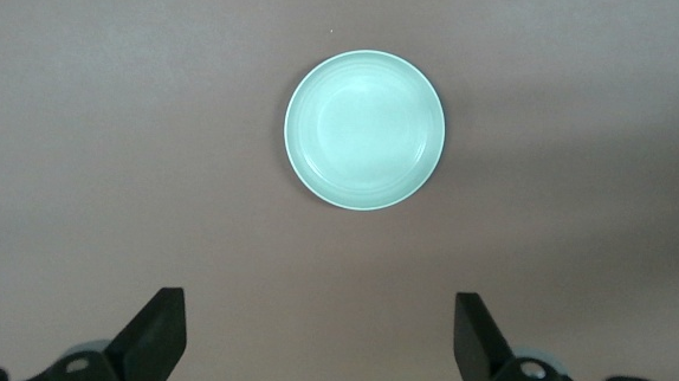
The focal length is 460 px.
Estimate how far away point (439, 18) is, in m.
0.51
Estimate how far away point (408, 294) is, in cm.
56.5
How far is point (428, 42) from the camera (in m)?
0.52
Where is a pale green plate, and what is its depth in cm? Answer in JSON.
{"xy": [364, 122], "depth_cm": 53.2}
